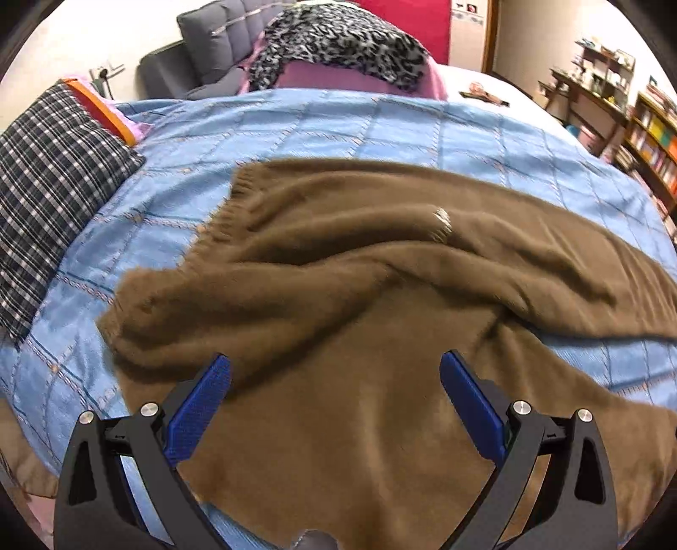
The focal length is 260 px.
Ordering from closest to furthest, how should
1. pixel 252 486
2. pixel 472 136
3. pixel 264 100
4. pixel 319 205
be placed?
pixel 252 486
pixel 319 205
pixel 472 136
pixel 264 100

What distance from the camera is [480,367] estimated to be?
0.184 metres

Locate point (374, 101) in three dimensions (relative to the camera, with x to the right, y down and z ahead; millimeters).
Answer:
(80, -355, 427)

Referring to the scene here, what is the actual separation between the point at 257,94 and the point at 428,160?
1.425ft

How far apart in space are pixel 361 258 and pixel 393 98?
417 mm

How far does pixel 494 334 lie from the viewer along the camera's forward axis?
0.632ft

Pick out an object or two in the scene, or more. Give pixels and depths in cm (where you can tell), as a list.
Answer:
- plaid pillow [47, 186]
- blue patterned bedspread [339, 127]: 41.7 cm

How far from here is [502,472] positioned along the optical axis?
41 mm

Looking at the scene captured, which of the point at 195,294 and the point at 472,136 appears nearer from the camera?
the point at 195,294

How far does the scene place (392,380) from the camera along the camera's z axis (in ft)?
0.594

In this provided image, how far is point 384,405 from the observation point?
6.74 inches

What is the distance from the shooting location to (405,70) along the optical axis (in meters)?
0.656

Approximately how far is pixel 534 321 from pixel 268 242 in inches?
10.30

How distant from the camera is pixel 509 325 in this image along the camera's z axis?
0.193 meters

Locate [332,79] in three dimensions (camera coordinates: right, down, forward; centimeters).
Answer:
(-0.6, -68.4, 69.6)

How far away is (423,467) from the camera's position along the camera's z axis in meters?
0.143

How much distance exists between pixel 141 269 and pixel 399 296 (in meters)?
0.234
